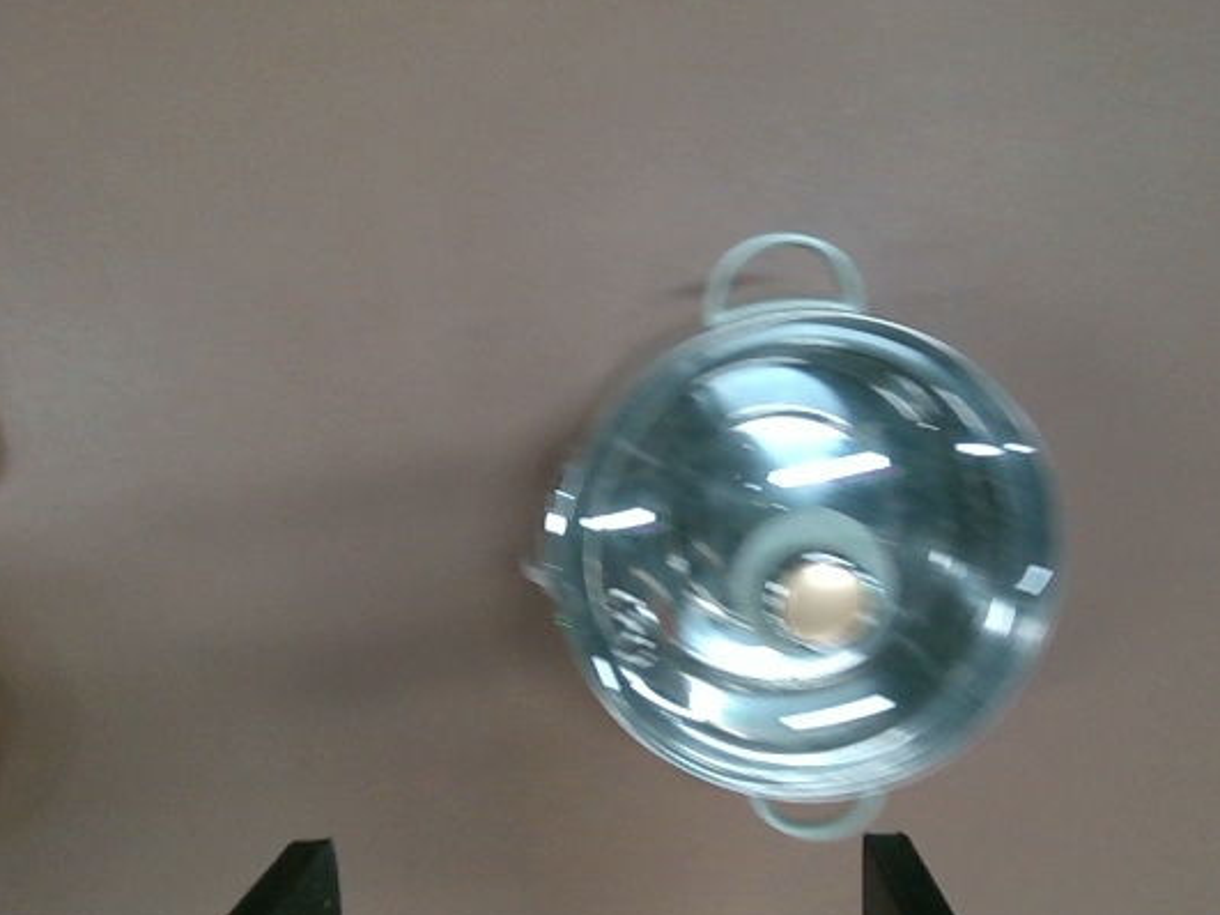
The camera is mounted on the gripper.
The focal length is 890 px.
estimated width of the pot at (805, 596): 24.9 cm
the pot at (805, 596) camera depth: 38.7 cm
